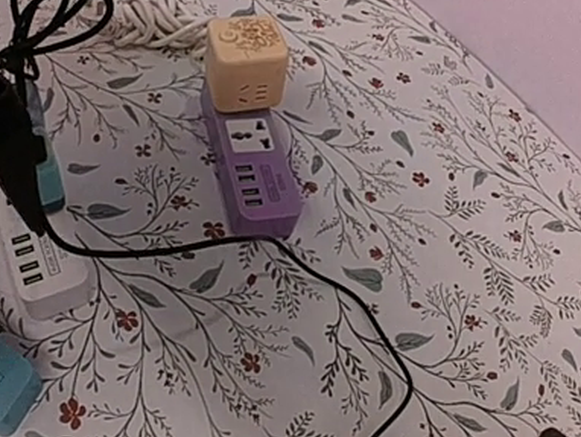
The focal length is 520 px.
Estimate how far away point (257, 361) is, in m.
0.34
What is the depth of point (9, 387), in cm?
25.4
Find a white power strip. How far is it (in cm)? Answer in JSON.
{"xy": [52, 280], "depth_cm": 29.9}
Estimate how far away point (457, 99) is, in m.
0.56
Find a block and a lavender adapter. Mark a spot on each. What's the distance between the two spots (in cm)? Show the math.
Block: at (245, 61), depth ≈ 37.1 cm
Lavender adapter: at (259, 189), depth ≈ 38.0 cm
Gap in the image plane ≈ 9.4 cm
Depth gap = 38.0 - 37.1 = 0.9 cm
Total distance = √(gap in the image plane² + depth gap²) = √(9.4² + 0.9²) = 9.4 cm
